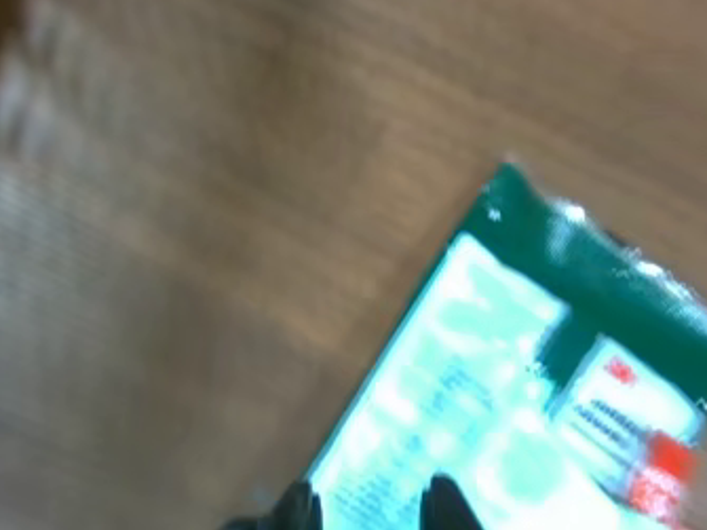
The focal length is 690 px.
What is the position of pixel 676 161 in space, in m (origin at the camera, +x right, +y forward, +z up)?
(0.152, 0.316, 0.048)

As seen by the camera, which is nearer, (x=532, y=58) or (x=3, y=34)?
(x=3, y=34)

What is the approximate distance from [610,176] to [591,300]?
64 millimetres

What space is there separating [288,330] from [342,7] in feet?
0.461

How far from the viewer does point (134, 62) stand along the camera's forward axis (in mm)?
271

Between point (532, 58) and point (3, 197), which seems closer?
point (3, 197)

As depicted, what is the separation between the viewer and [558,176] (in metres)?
0.301

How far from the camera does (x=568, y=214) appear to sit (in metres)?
0.293

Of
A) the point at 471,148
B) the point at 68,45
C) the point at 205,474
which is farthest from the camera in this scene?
the point at 471,148

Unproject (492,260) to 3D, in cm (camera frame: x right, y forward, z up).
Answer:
(5.6, 27.4, 0.2)

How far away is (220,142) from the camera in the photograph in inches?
10.68

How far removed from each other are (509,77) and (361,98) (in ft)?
0.230

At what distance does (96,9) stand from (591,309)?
0.757 ft

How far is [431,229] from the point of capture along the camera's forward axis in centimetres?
28.3

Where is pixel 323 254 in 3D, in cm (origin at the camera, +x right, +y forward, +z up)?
(-1.1, 27.1, 0.4)

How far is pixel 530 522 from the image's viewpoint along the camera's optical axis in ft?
0.756

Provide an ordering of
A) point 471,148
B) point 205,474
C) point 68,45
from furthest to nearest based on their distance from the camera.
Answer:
point 471,148, point 68,45, point 205,474

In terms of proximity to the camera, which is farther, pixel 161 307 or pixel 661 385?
pixel 661 385

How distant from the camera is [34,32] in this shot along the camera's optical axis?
0.265 m

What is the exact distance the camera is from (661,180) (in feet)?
1.024

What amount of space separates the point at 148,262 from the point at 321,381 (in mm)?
78

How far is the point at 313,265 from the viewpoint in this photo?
26.9 centimetres

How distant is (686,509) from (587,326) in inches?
3.60
